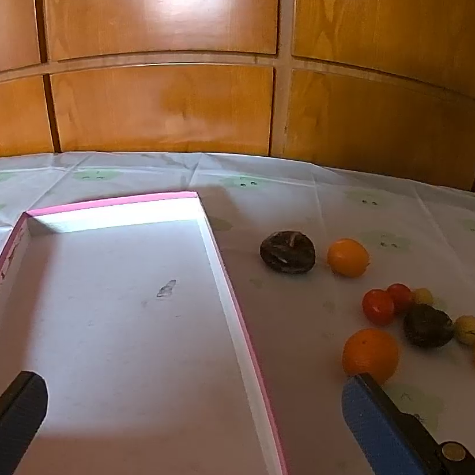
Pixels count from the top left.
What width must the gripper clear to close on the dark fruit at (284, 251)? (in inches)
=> 1.9 inches
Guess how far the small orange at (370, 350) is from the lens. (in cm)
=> 20.2 centimeters
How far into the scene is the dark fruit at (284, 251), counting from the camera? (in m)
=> 0.298 meters
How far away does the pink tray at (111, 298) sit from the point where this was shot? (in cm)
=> 27.5 centimeters
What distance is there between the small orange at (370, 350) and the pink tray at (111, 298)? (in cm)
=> 19.5 centimeters
